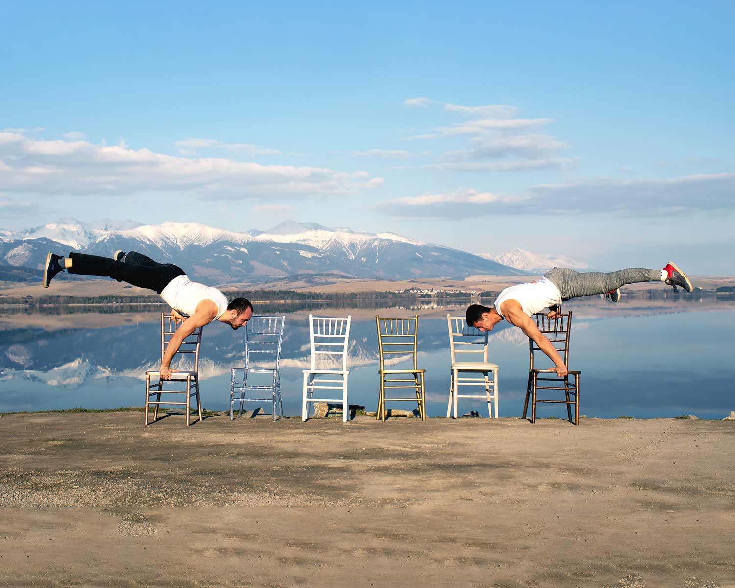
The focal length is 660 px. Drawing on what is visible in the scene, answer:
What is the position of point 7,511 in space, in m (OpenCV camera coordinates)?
(-2.51, 1.52, 4.60)

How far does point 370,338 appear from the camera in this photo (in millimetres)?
39594

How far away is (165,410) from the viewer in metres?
9.72

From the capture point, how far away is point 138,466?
584cm

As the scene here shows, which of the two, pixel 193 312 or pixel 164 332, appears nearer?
pixel 193 312

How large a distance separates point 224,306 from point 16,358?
96.9 feet

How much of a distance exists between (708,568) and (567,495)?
1.35 metres

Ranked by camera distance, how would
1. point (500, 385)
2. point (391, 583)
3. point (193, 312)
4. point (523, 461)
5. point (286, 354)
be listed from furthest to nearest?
point (286, 354), point (500, 385), point (193, 312), point (523, 461), point (391, 583)

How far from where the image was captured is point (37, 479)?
543 cm

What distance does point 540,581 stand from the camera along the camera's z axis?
3.52 meters

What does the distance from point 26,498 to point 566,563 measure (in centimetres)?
385

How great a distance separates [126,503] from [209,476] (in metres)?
0.82

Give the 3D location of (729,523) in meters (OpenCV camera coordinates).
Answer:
(2.35, 1.49, 4.29)

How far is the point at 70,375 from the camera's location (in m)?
26.4

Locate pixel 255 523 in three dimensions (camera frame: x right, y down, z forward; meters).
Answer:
(-0.75, 1.52, 4.38)

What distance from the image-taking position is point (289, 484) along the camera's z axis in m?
5.24

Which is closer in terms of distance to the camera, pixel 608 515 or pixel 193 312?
pixel 608 515

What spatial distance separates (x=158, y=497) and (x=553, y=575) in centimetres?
289

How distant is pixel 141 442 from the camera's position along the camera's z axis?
696 centimetres

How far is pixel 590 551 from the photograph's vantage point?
390 cm

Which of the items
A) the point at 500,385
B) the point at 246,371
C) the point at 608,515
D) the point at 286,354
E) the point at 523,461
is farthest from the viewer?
the point at 286,354

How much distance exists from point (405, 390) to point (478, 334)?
39.4 feet
